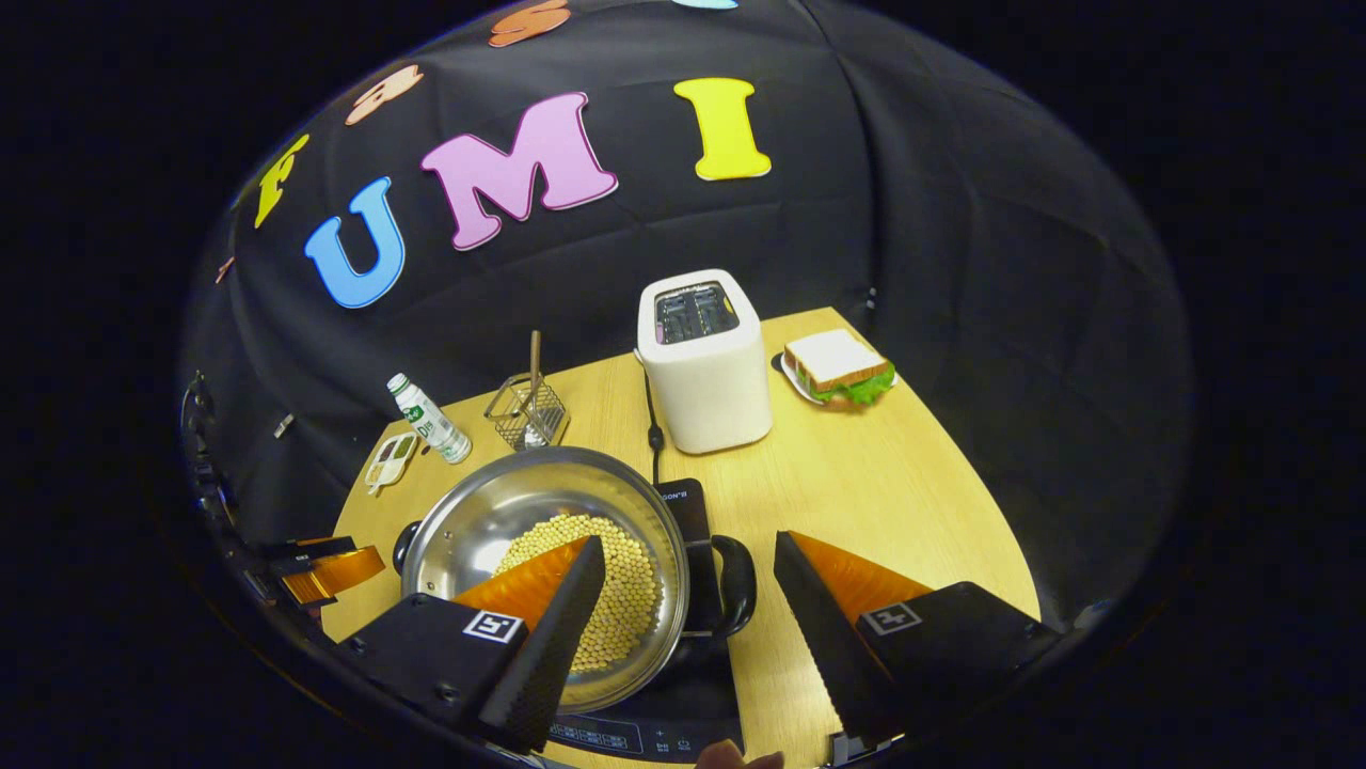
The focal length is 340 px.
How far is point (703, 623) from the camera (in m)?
0.207
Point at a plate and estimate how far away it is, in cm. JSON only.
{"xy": [793, 380], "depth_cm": 45.4}
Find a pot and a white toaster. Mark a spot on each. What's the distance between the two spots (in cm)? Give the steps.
Pot: at (480, 507), depth: about 28.9 cm
White toaster: at (704, 358), depth: about 31.6 cm
Gap in the image plane: about 28.3 cm
Depth gap = 31.6 - 28.9 = 2.7 cm
Total distance = sqrt(gap in the image plane^2 + depth gap^2) = sqrt(28.3^2 + 2.7^2) = 28.4 cm
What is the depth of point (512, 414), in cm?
42.1
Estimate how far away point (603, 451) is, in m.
0.469
